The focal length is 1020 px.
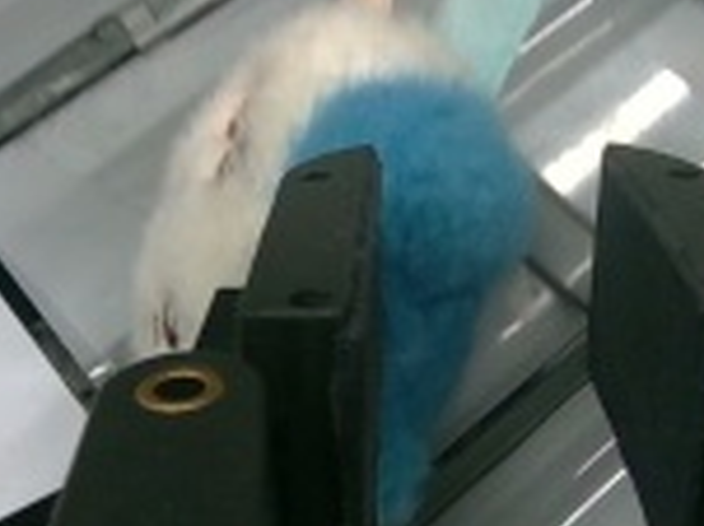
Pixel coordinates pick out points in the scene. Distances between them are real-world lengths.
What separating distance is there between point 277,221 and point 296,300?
14 mm

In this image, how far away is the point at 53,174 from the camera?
178 millimetres

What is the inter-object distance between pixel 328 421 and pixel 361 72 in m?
0.049

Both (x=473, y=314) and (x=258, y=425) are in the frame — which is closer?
(x=258, y=425)

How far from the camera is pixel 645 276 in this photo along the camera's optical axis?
0.094 meters

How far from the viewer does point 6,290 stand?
168 mm

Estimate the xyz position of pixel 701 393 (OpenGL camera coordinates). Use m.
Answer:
(0.028, -0.011, -0.080)

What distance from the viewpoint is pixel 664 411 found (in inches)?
3.54

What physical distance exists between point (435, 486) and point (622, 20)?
93 millimetres

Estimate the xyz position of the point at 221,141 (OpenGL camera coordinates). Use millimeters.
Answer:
(-14, 14, -116)

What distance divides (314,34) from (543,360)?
0.053 meters

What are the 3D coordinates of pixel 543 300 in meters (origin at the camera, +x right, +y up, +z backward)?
(0.028, -0.005, -0.146)

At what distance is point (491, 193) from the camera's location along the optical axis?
0.105m

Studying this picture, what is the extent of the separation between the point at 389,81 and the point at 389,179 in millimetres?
13

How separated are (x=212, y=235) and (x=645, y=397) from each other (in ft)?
0.161

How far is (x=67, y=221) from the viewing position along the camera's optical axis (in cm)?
17.3

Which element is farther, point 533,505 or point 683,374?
point 533,505

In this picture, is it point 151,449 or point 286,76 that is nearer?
point 151,449

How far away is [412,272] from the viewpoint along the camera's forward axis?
0.343 feet

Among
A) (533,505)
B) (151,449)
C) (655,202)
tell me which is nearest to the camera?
(151,449)

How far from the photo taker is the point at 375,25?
0.390 ft

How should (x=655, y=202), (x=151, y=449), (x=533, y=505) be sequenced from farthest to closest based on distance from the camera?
(x=533, y=505) > (x=655, y=202) > (x=151, y=449)

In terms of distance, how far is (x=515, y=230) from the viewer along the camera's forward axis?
108mm
